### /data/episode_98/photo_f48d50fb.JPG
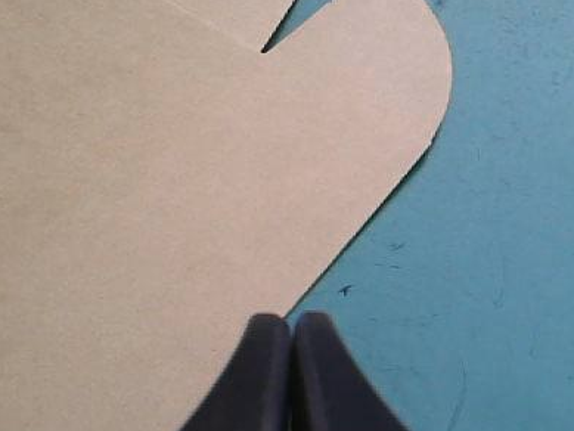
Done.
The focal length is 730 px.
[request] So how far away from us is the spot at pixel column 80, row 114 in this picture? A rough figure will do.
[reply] 0.34 m
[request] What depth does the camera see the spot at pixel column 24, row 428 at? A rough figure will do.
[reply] 0.25 m
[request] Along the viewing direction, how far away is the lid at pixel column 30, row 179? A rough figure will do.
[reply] 0.32 m
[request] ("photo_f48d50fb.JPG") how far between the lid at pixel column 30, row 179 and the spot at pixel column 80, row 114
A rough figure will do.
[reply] 0.04 m
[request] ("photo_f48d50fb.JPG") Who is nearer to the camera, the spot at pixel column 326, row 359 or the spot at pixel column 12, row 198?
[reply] the spot at pixel column 326, row 359
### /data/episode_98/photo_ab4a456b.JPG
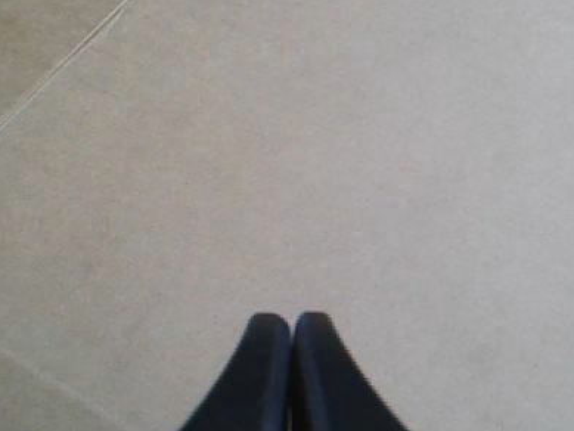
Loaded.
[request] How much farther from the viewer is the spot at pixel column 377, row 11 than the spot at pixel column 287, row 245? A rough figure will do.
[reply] 0.07 m
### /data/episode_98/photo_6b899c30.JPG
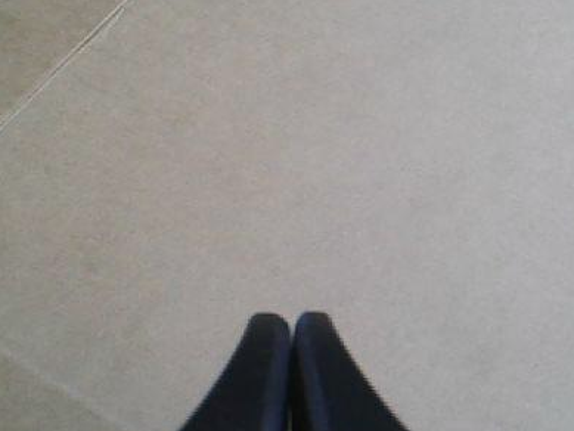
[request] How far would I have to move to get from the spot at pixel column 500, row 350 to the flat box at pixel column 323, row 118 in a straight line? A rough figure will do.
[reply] 0.12 m
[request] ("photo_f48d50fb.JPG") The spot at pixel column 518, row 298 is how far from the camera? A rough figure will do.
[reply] 0.31 m
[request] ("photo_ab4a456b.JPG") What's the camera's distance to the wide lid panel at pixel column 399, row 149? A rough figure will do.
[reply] 0.31 m
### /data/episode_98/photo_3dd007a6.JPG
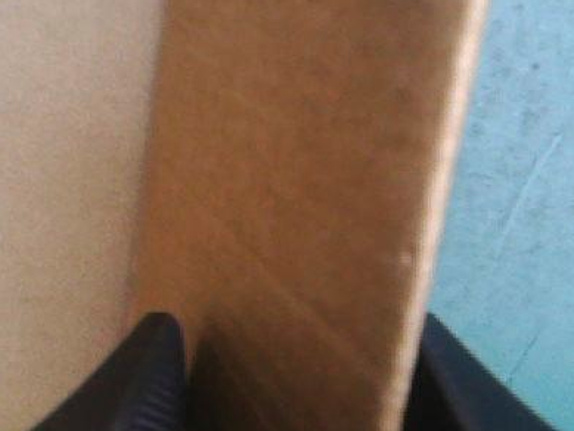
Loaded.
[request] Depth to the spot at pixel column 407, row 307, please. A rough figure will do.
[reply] 0.08 m
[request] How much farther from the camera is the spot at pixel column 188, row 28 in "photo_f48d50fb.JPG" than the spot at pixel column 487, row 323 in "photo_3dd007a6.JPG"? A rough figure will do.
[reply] 0.20 m
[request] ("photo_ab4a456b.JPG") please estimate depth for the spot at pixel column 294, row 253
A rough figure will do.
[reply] 0.28 m
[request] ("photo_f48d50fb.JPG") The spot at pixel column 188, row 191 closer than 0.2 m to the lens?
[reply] no
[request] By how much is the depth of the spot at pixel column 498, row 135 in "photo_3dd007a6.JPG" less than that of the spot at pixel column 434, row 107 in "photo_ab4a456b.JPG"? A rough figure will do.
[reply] 0.15 m
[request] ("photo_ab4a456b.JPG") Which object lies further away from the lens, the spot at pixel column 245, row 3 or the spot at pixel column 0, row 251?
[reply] the spot at pixel column 245, row 3
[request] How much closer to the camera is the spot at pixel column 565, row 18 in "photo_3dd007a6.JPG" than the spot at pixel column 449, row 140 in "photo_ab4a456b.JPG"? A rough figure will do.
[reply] 0.14 m
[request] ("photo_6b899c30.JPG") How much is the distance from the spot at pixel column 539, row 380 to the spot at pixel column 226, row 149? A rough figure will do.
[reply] 0.15 m
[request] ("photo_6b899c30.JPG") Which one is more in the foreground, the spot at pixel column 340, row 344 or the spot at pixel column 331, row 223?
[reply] the spot at pixel column 340, row 344
